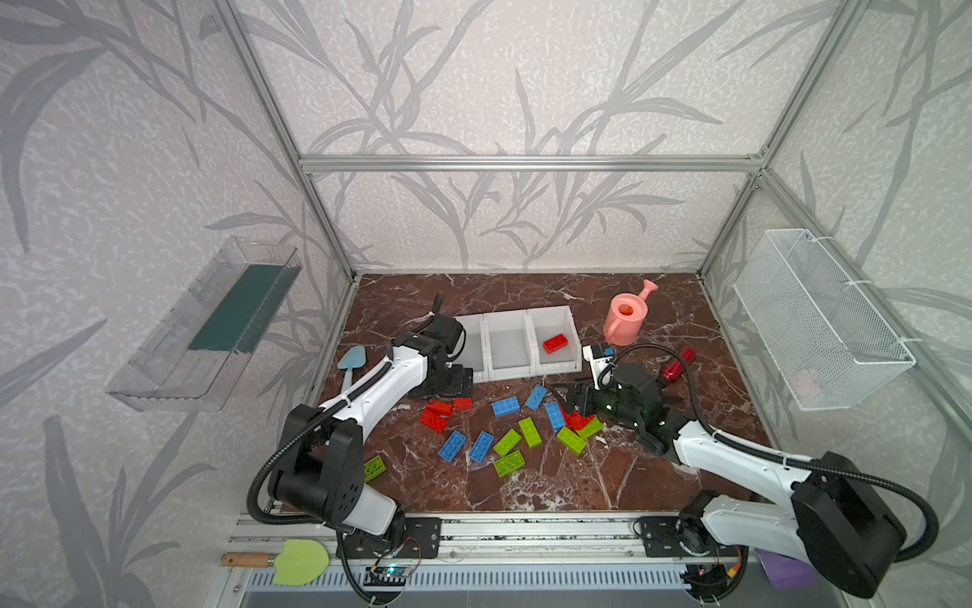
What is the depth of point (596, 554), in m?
0.740
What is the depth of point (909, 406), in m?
0.635
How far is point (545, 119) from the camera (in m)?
0.904
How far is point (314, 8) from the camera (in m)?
0.732
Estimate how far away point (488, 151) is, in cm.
96.3
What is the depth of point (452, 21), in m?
0.752
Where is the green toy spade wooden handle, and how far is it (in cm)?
(298, 563), 72.3 cm
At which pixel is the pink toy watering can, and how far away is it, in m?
(623, 321), 0.972 m
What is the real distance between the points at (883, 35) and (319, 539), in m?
1.446
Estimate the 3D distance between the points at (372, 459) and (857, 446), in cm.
99.9
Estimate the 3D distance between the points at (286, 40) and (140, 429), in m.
0.767
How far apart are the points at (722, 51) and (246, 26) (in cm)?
98.0
